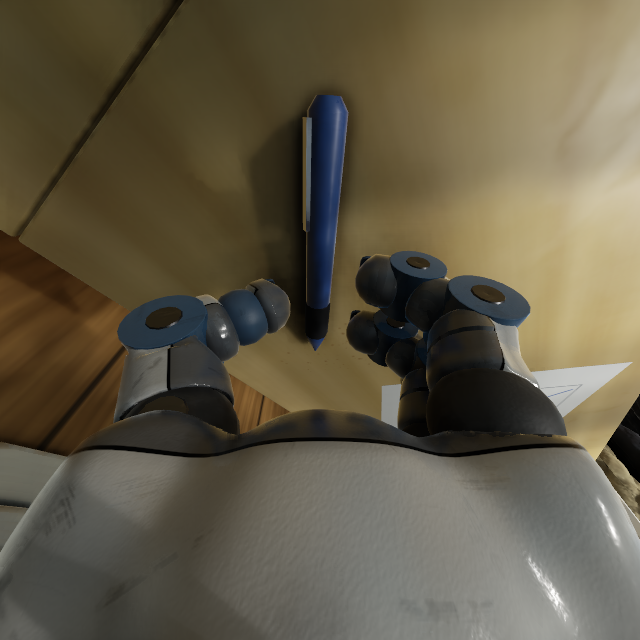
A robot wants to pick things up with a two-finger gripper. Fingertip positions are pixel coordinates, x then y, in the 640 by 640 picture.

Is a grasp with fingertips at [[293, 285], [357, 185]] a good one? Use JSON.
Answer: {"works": false, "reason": "slips"}

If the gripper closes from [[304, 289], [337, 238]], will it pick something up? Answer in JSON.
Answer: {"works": false, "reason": "too_narrow"}

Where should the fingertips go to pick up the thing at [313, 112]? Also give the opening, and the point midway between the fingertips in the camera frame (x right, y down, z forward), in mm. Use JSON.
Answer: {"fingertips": [[286, 264], [351, 267]], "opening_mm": 37, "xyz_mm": [0, -31, 128]}

